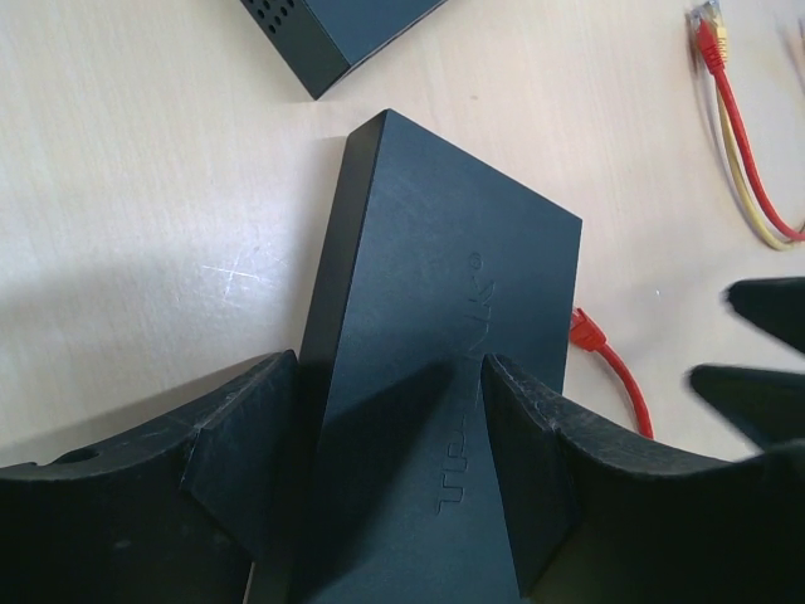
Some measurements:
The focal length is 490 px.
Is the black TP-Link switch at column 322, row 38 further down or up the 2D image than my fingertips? up
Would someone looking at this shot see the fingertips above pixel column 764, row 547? yes
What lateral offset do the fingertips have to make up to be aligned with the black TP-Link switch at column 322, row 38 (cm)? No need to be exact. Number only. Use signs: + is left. 2
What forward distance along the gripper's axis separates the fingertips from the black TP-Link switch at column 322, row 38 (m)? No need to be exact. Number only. 0.07
